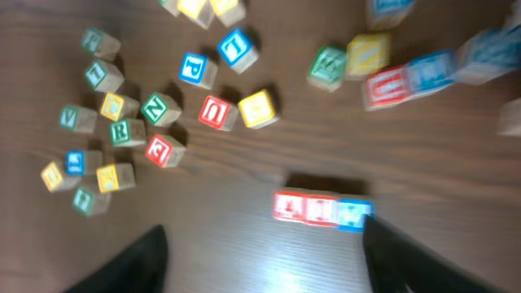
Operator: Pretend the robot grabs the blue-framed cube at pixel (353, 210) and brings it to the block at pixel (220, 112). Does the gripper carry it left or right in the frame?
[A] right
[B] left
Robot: [B] left
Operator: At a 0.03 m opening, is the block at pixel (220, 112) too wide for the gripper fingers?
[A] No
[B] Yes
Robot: [B] Yes
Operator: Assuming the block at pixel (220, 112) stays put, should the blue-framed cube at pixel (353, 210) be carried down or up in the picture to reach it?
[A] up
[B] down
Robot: [A] up
